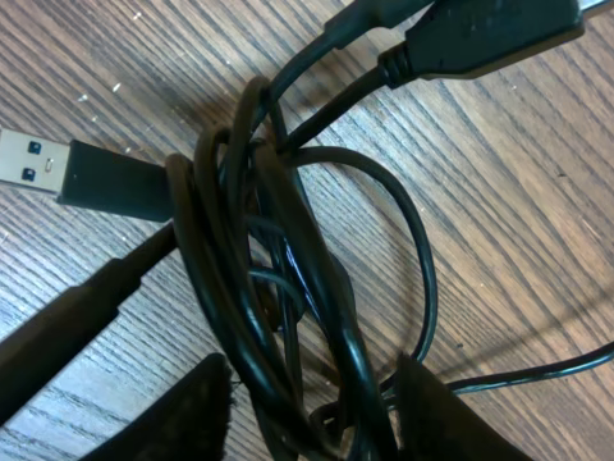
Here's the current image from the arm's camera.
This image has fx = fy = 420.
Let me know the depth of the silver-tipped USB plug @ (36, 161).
8.9cm
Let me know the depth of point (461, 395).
17.3cm
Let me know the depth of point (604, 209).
16.7cm
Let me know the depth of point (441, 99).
15.0cm
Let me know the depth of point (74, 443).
15.2cm
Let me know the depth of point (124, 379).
15.1cm
